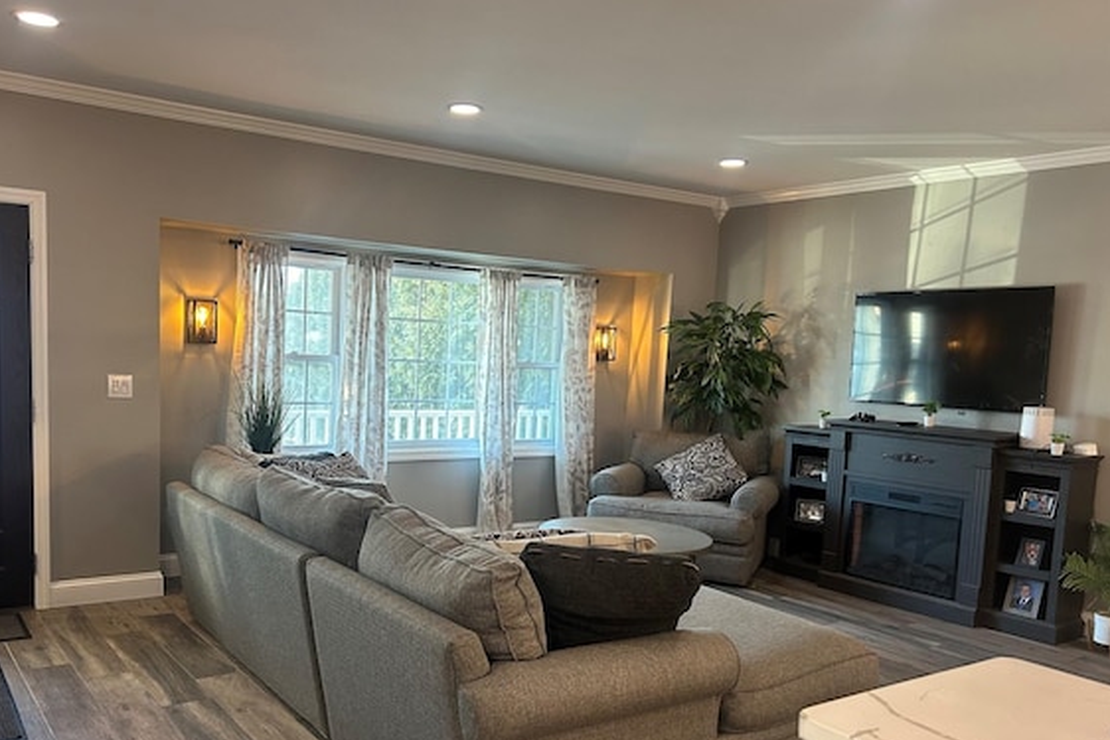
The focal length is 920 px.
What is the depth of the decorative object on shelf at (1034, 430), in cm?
501.6
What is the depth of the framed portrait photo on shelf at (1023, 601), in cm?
508.6
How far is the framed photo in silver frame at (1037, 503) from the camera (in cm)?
496.9
